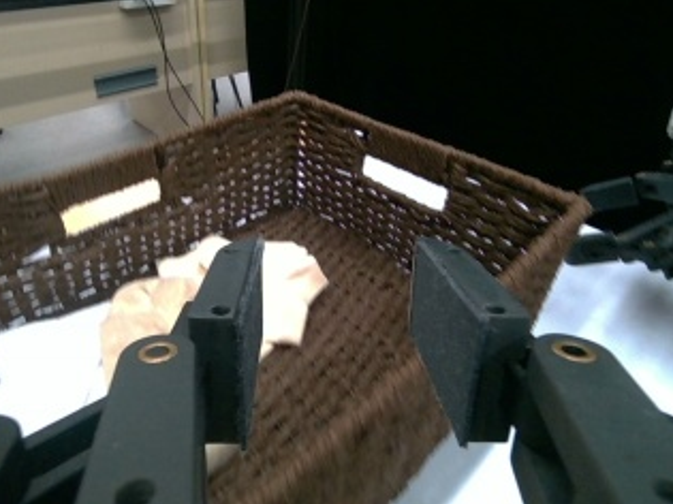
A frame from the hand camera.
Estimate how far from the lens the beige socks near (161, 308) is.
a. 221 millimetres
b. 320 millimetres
b
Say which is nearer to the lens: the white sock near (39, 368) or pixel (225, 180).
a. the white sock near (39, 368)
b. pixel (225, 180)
a
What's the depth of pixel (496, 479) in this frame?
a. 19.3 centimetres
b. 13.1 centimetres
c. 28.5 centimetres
c
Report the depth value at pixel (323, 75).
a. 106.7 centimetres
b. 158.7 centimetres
b
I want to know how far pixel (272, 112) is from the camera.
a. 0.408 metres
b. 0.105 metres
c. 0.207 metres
a
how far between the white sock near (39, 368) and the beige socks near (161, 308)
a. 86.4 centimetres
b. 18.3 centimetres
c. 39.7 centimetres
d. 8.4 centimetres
d
